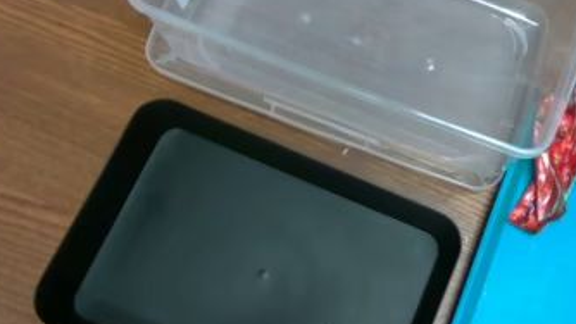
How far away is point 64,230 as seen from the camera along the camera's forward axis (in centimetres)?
46.7

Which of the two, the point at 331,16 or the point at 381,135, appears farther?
the point at 331,16

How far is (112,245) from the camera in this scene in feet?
1.51

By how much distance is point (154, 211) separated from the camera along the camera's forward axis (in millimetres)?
467

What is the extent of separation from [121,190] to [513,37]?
1.177 feet

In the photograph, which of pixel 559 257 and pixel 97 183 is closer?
pixel 559 257

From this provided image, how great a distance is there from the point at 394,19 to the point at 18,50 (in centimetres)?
31.6

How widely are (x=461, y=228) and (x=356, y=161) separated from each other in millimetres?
104

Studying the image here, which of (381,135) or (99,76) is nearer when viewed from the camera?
(381,135)

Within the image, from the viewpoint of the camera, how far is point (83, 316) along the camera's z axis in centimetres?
44.7

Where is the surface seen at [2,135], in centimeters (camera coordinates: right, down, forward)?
(-22.2, -2.0, 49.5)

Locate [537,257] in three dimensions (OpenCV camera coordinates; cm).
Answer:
(20.5, 7.8, 43.1)

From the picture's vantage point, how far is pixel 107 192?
470 millimetres

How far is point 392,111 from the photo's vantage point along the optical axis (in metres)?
0.40

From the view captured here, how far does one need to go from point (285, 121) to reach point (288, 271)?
0.411 feet

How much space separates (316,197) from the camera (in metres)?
0.46

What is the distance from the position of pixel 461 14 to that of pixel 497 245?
21.2 centimetres

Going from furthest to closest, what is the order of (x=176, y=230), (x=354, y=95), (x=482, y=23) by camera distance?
(x=482, y=23), (x=176, y=230), (x=354, y=95)

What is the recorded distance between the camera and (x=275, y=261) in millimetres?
447

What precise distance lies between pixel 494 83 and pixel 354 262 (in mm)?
201

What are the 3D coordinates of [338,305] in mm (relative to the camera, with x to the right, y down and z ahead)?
(40, 113, 432)

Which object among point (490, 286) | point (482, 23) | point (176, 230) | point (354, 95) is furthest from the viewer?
point (482, 23)

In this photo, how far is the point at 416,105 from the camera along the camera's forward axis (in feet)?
1.56
